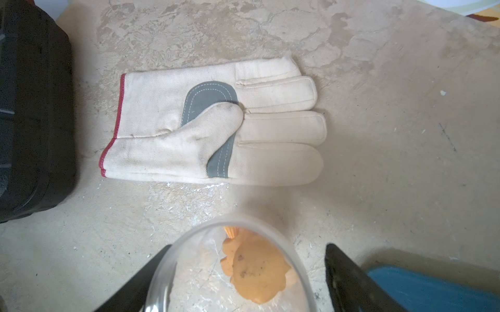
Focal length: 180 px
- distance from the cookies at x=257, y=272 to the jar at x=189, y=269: 95 mm.
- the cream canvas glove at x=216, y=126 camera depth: 188 mm.
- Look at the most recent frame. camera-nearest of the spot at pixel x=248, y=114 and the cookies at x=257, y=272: The cookies at x=257, y=272.
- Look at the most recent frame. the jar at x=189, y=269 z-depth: 179 mm.
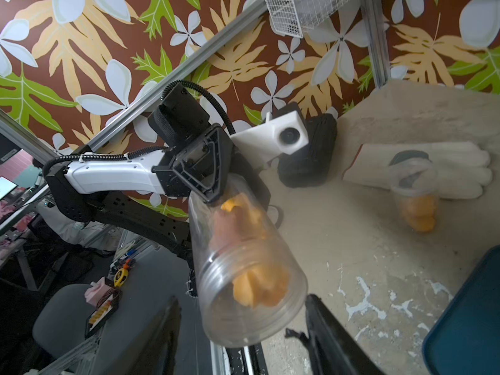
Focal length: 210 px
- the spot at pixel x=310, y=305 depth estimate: 85 mm.
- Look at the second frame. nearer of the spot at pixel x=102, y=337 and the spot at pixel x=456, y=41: The spot at pixel x=456, y=41.
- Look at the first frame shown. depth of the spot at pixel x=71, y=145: 215 mm.
